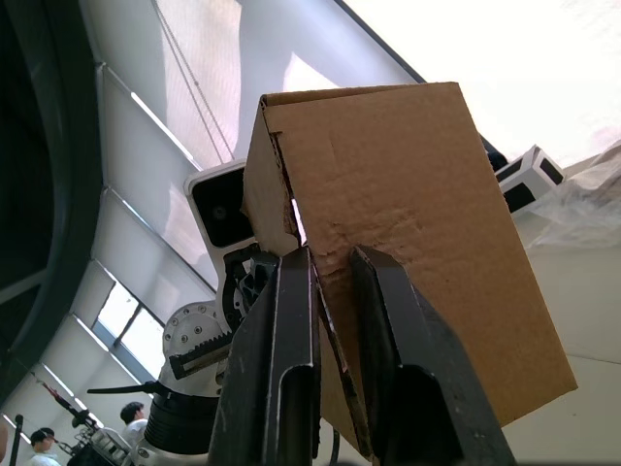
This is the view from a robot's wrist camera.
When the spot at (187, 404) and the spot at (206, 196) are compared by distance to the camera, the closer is the spot at (206, 196).
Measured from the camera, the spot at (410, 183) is 0.116 metres away.
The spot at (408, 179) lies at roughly 0.117 metres from the camera.
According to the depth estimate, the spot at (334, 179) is 0.109 metres from the camera.
